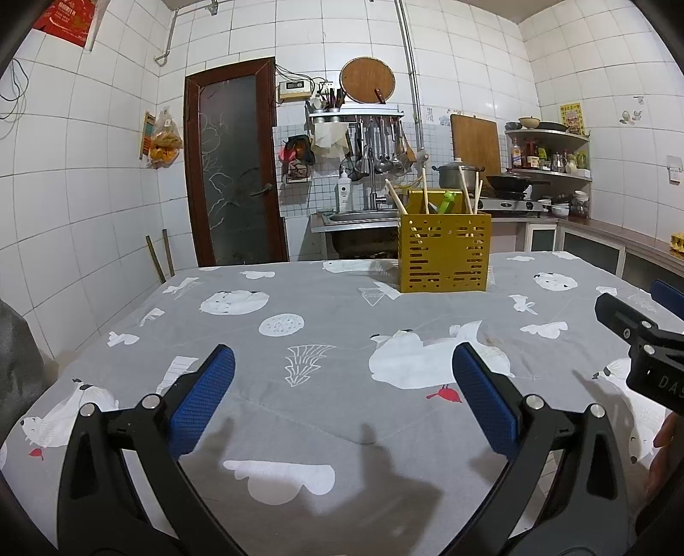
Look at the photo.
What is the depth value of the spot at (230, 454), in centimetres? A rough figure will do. Somewhere near 15 centimetres.
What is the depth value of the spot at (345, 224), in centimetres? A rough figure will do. Somewhere near 111 centimetres.
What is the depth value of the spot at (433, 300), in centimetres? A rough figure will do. Somewhere near 38 centimetres.
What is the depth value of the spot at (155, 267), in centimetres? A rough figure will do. Somewhere near 140 centimetres.
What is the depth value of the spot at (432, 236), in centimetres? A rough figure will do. Somewhere near 39 centimetres.
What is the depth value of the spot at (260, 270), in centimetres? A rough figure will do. Somewhere near 57 centimetres.
